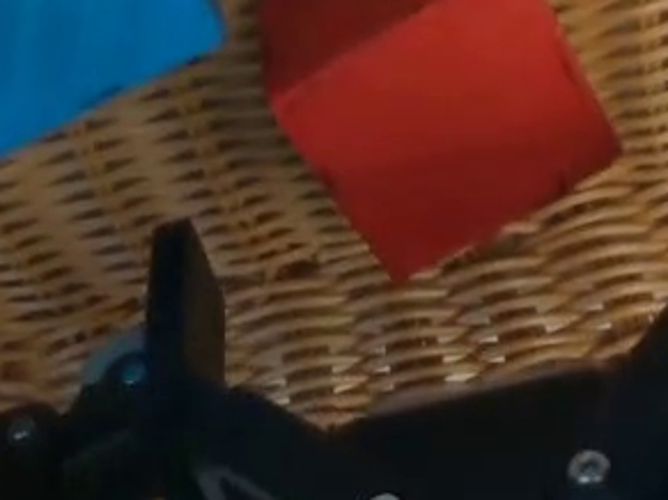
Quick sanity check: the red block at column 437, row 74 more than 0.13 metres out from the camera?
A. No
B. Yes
B. Yes

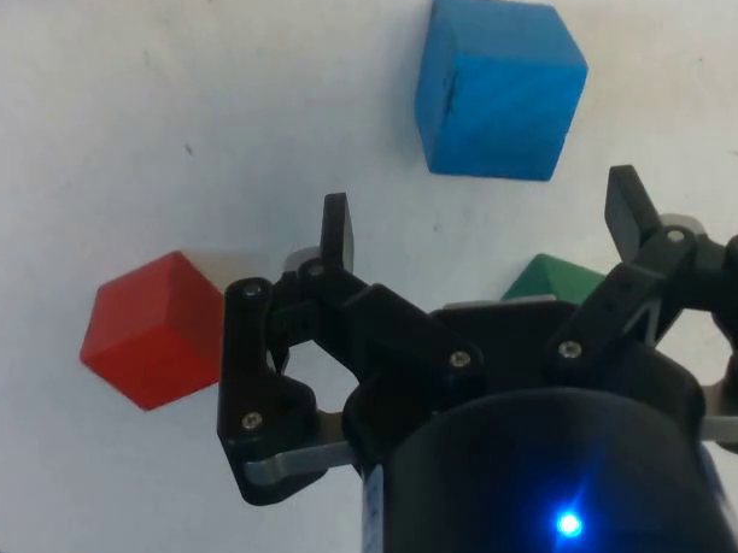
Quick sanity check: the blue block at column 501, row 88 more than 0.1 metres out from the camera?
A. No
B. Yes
B. Yes

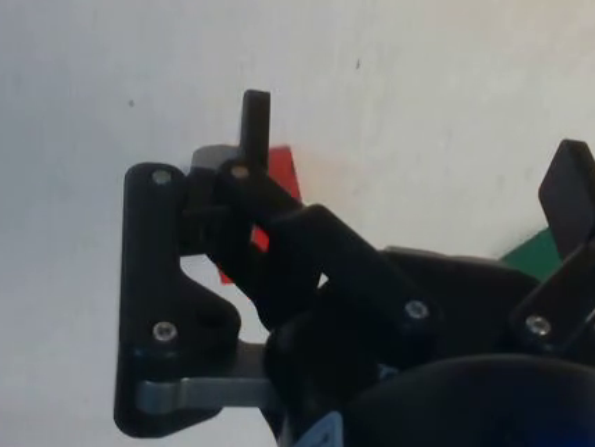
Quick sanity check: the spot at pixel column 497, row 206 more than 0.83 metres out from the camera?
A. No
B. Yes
A. No

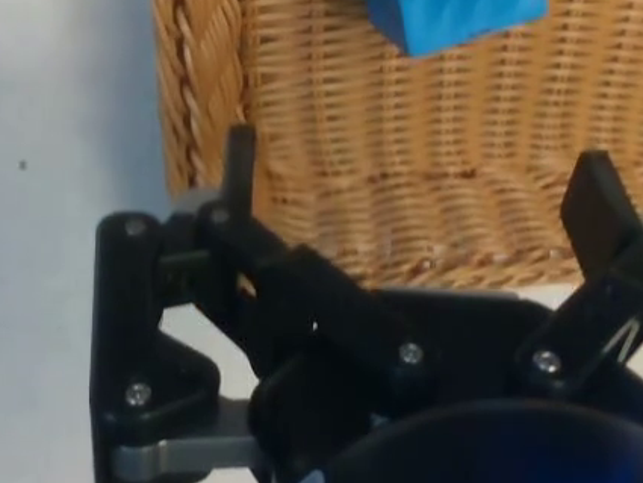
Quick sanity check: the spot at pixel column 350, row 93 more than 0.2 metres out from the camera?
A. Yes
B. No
A. Yes

